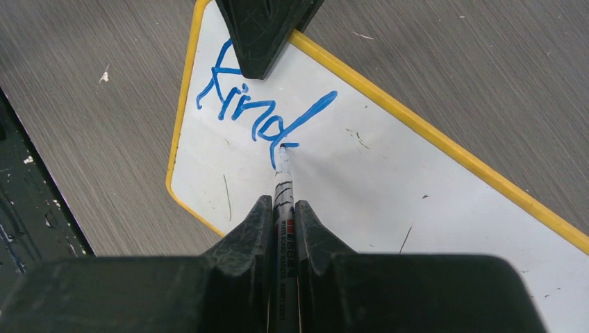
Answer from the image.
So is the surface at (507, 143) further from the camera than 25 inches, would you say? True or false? False.
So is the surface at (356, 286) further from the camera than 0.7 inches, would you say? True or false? True.
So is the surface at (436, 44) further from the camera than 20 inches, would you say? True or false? False.
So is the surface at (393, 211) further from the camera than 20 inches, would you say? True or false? False.
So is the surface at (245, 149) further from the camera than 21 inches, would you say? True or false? False.
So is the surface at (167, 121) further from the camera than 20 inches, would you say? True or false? False.
